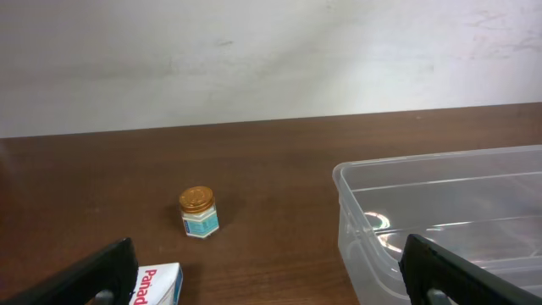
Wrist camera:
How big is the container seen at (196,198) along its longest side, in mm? 60
